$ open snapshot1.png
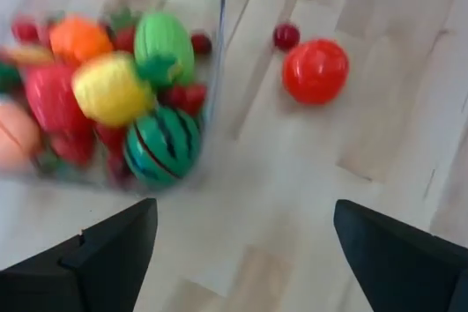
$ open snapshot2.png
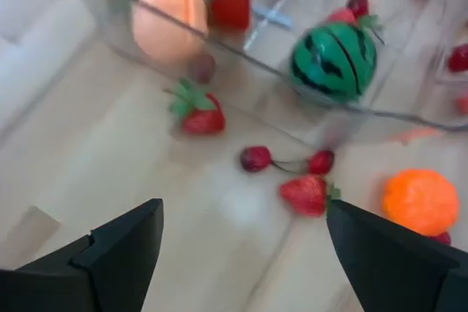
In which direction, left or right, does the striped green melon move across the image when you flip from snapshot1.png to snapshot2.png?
right
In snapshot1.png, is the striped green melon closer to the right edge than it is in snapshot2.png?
no
